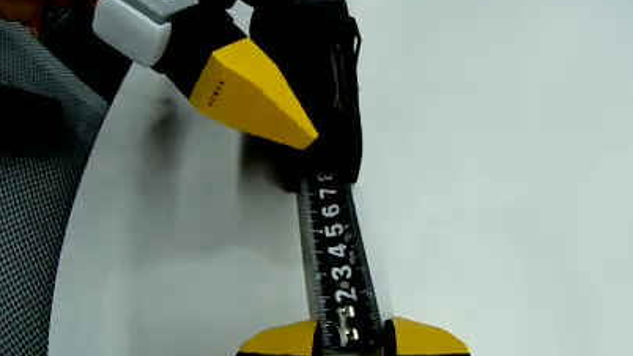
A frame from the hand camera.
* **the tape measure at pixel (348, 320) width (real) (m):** 0.024
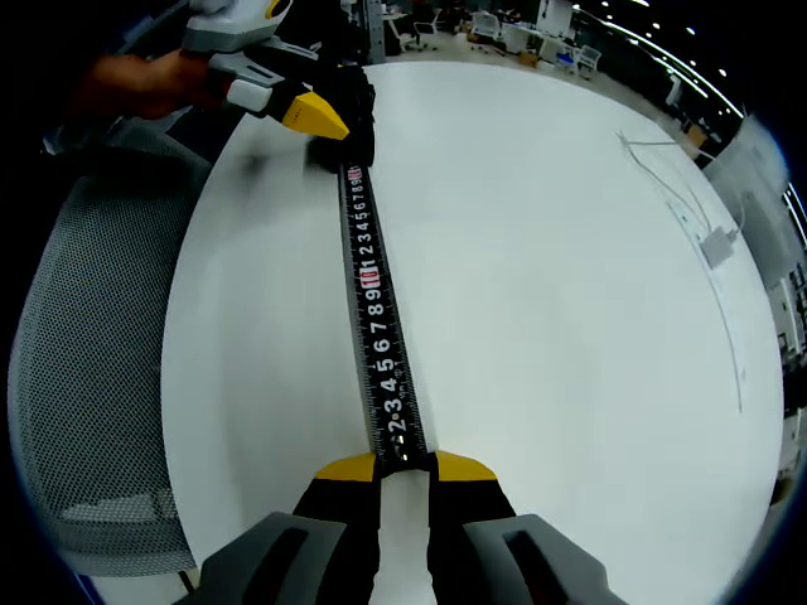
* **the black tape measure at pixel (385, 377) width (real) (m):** 0.024
